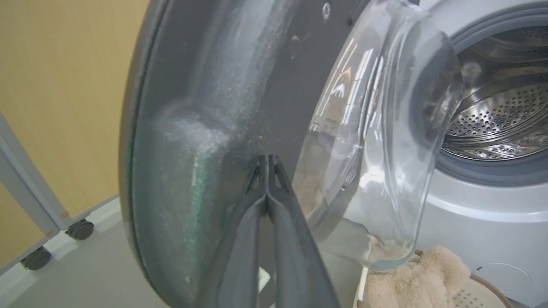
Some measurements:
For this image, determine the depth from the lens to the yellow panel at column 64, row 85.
48.8 centimeters

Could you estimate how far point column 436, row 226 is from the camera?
51.1 centimeters

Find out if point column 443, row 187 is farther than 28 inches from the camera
no

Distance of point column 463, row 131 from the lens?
70.1 centimeters

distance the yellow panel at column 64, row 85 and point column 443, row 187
94.3 centimeters

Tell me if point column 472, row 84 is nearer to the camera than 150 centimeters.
yes

